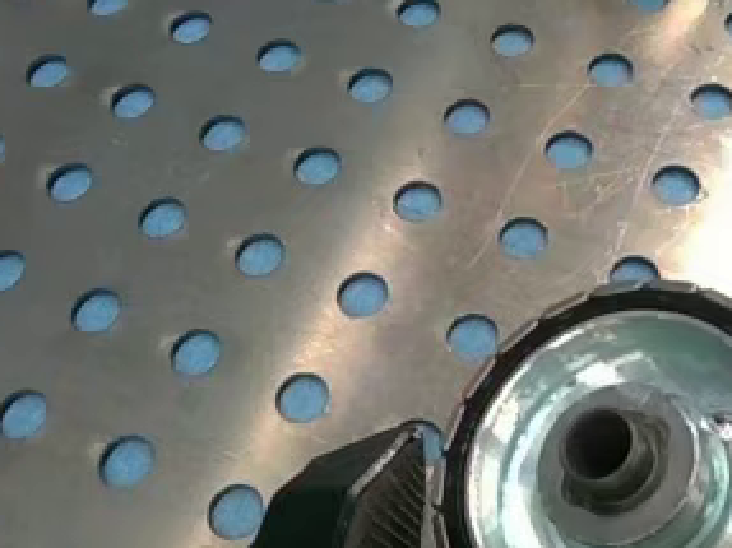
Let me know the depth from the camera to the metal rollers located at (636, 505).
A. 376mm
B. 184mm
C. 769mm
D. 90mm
D
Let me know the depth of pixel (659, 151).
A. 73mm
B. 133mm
B
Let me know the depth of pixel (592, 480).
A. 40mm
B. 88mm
B
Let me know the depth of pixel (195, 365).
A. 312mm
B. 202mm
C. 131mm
C
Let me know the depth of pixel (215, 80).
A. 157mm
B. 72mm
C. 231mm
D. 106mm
A
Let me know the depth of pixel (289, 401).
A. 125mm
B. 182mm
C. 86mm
A
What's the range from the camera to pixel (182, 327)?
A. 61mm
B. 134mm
B
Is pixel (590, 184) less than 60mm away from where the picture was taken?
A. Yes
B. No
B
